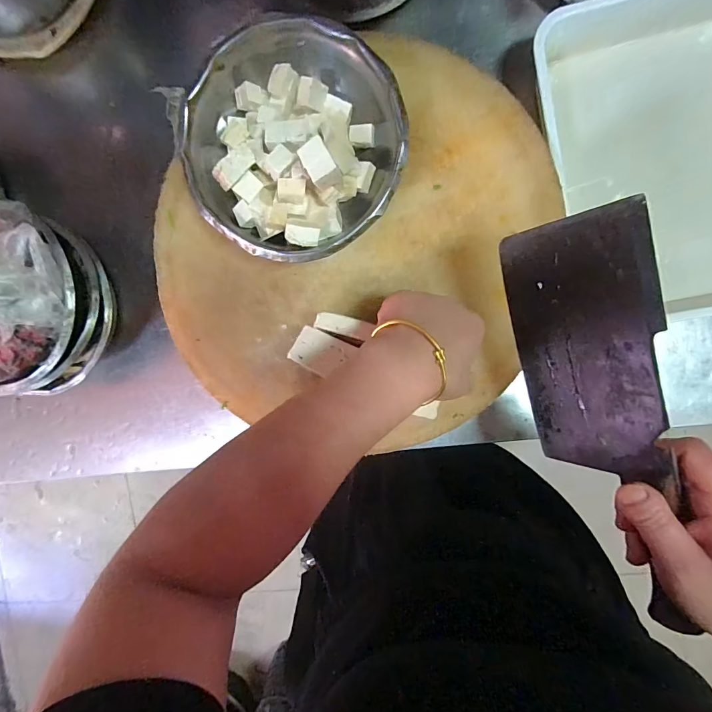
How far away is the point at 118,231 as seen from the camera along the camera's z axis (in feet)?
1.784

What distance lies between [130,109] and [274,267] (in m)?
0.343

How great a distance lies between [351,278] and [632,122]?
13.12 inches

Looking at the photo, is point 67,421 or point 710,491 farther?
point 67,421

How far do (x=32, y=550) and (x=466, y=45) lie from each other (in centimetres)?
194.7

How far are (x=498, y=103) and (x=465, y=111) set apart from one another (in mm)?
30

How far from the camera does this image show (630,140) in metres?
0.412

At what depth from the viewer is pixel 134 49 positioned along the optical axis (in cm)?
48.2

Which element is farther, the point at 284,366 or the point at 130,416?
the point at 130,416

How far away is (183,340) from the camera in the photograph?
0.404 meters

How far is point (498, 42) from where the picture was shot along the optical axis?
16.46 inches

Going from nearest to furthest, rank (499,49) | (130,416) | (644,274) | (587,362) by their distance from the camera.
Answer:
1. (644,274)
2. (587,362)
3. (499,49)
4. (130,416)

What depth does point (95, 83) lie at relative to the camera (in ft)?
1.587

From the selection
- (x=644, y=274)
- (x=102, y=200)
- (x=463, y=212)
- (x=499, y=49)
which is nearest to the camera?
(x=644, y=274)

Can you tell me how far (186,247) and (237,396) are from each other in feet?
0.552

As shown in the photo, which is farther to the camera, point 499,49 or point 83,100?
point 83,100

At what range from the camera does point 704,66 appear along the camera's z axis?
38.1 cm

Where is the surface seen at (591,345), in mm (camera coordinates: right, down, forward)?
(165, -7, 276)

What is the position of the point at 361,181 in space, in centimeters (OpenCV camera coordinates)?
(0.4, -16.9, 37.2)

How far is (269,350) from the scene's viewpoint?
1.331 ft

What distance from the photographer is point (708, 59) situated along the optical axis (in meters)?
0.379

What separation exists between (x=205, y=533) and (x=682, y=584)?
0.288 meters

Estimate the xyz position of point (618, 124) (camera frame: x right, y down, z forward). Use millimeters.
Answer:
(274, -242, 412)
